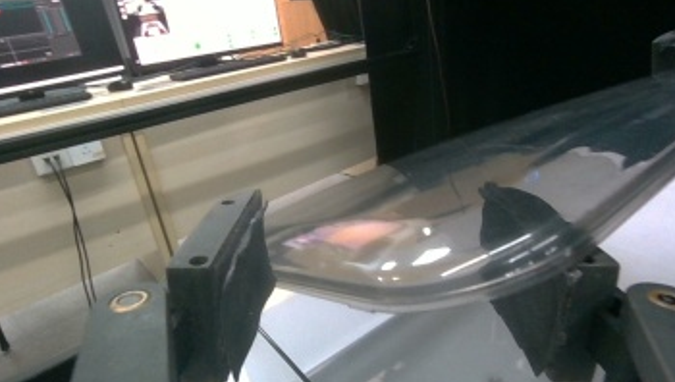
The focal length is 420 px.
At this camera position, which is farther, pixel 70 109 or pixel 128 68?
pixel 128 68

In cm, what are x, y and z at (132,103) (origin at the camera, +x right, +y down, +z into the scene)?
(-59.7, -25.5, 120.6)

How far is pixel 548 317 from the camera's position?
0.248 ft

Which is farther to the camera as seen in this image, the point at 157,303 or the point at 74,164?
the point at 74,164

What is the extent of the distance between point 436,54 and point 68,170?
3.769 ft

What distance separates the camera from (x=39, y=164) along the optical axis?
42.94 inches

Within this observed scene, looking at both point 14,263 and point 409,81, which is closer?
point 14,263

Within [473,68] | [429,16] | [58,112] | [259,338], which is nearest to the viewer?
[259,338]

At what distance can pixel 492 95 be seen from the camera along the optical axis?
1.426 meters

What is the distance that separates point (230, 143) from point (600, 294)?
1.463 meters

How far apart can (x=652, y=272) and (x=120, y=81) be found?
61.61 inches

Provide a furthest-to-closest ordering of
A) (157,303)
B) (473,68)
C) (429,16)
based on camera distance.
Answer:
(473,68)
(429,16)
(157,303)

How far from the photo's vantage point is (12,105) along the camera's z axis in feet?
4.259

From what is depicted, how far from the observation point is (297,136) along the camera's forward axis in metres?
1.620

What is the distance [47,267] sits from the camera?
117.4 cm

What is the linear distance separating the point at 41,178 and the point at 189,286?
51.09 inches

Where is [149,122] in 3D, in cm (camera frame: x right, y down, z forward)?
(-41.8, -15.2, 92.5)

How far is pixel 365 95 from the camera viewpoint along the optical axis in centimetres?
176.9

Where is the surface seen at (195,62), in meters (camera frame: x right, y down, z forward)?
(-0.547, -0.494, 1.608)

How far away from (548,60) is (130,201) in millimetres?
1330

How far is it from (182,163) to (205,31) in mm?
561

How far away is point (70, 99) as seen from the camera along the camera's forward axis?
130.5cm

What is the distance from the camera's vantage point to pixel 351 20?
182.5cm
